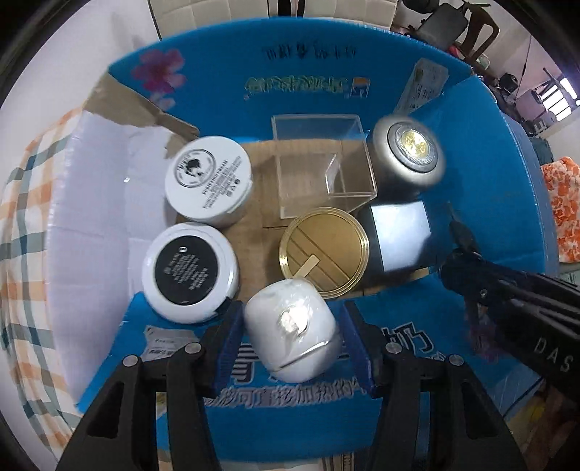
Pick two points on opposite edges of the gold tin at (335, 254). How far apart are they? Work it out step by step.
Physical size: about 6.2 cm
Endpoints: (285, 229), (364, 270)
Size in the image = sqrt((364 - 285)^2 + (270 - 229)^2) = 89 px
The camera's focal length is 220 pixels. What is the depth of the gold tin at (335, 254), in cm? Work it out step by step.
Depth = focal length * physical size / size in the image = 220 * 6.2 / 89 = 15.3 cm
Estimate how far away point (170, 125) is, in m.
0.156
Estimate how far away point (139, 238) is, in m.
0.151
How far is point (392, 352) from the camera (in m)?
0.069
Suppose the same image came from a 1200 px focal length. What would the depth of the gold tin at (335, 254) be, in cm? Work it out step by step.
Depth = focal length * physical size / size in the image = 1200 * 6.2 / 89 = 83.6 cm
